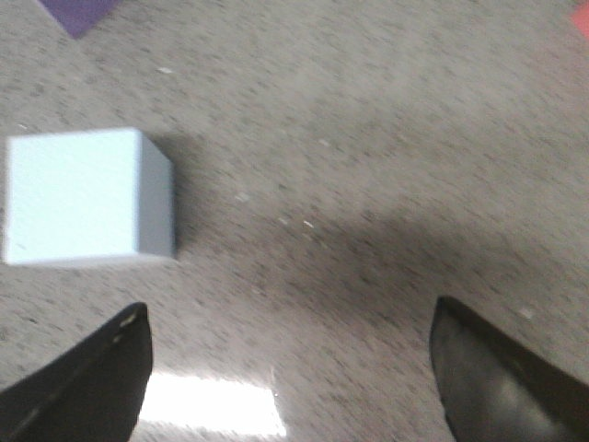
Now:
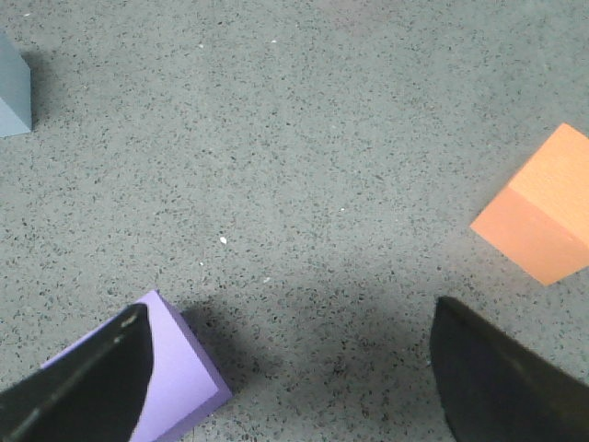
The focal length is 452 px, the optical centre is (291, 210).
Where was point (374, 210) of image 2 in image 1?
out of view
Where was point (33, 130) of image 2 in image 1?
[176, 258]
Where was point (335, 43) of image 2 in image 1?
[572, 172]
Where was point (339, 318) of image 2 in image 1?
out of view
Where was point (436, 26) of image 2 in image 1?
out of view
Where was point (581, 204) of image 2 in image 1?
out of view
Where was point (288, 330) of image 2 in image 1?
out of view
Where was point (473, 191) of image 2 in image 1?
out of view
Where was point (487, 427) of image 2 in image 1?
on the gripper
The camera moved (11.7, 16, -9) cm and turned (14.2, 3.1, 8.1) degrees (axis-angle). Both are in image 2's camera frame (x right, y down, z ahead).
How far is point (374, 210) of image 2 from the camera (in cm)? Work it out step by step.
Same point in image 1: out of view, so can't triangulate
Depth by eye ≈ 31.3 cm
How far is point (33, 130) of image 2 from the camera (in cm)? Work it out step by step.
Same point in image 1: (176, 258)
Lens distortion: small
Corrected for the turn = (176, 258) rotated by (-14.2, -3.1, -8.1) degrees = (158, 398)
Shift in y = 398 − 130 = 268 px
Pixels from centre = 398 − 210 = 188 px
Depth = (focal length × move down − pixels from centre × move ahead) / shift = (452 × 16 − 188 × (-9)) / 268 = (7232 − (-1692)) / 268 = 8924 / 268 = 33.3 cm
